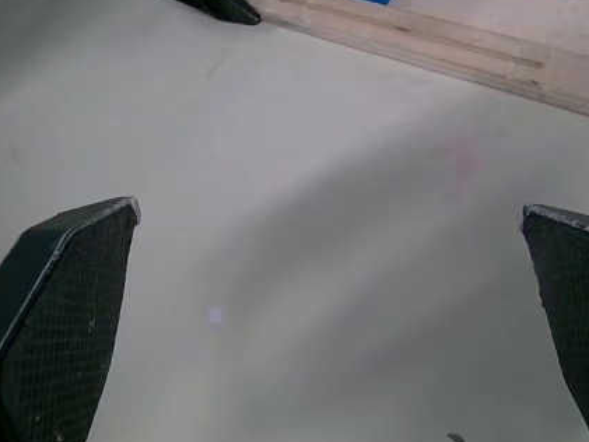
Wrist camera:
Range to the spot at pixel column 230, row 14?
8.8 in.
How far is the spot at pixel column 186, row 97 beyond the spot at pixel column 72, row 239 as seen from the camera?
Depth difference is 5.3 in.
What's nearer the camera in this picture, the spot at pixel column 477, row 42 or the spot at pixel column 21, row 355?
The spot at pixel column 21, row 355 is closest.
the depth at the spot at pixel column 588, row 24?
It's about 7.4 in away.
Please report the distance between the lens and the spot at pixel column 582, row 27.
The camera is 7.4 in from the spot at pixel column 582, row 27.
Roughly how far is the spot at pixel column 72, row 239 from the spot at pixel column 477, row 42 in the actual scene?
6.4 in
